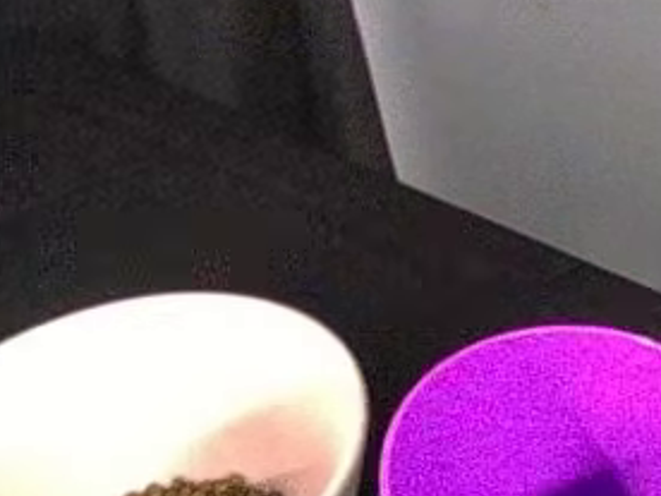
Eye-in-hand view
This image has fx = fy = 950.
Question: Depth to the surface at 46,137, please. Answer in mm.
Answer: 641 mm

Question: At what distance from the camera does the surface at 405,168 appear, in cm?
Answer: 101.8 cm

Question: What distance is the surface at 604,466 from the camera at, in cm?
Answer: 15.7 cm

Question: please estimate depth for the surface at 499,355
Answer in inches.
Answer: 6.0 in

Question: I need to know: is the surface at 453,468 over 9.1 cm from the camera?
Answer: yes

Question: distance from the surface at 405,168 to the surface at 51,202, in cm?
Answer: 51.6 cm

